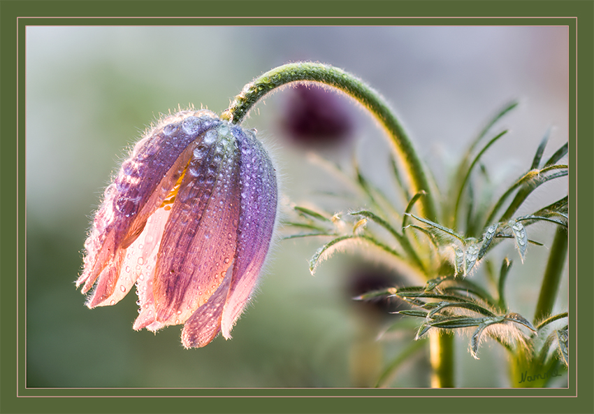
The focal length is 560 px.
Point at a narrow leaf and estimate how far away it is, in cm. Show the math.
Pixel: (470, 170)
Opposite edges: (453, 217), (505, 130)
Span in the image = √((505 − 453)² + (217 − 130)²) = 101 px
Physical span ≈ 1.9 cm
Depth = focal length × physical span ÷ span in the image = 560 × 1.9 ÷ 101 = 10.5 cm
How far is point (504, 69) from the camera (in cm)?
20.5
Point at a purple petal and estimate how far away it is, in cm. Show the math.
Pixel: (250, 224)
Opposite edges: (229, 337), (254, 136)
Span in the image = √((254 − 229)² + (337 − 136)²) = 203 px
Physical span ≈ 3.2 cm
Depth = focal length × physical span ÷ span in the image = 560 × 3.2 ÷ 203 = 8.8 cm
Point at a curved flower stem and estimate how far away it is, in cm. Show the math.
Pixel: (353, 91)
Opposite edges: (263, 75), (428, 184)
Span in the image = √((428 − 263)² + (184 − 75)²) = 198 px
Physical span ≈ 3.5 cm
Depth = focal length × physical span ÷ span in the image = 560 × 3.5 ÷ 198 = 9.9 cm
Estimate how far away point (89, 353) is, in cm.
19.4
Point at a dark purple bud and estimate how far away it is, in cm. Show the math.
Pixel: (316, 117)
Opposite edges: (284, 106), (353, 129)
Span in the image = √((353 − 284)² + (129 − 106)²) = 73 px
Physical span ≈ 2.3 cm
Depth = focal length × physical span ÷ span in the image = 560 × 2.3 ÷ 73 = 17.6 cm
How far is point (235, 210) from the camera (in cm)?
8.5
